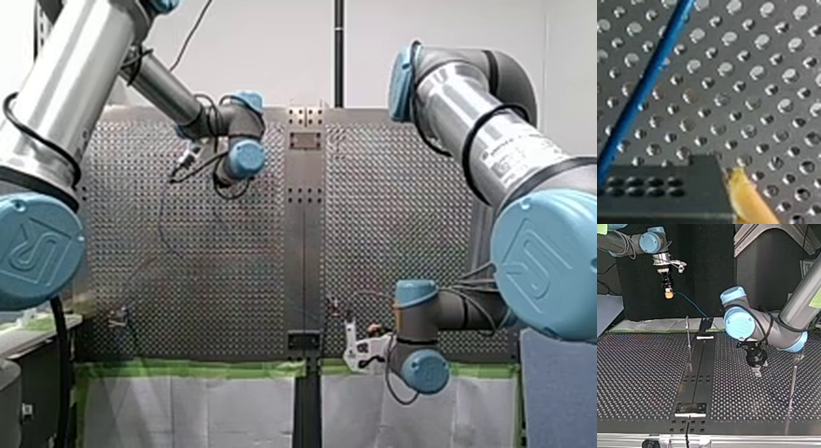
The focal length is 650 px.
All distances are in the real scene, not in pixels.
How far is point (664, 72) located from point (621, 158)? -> Estimated: 6.7 centimetres.
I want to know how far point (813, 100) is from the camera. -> Roughly 42.5 centimetres.
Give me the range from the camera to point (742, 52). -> It's roughly 41.8 centimetres from the lens.
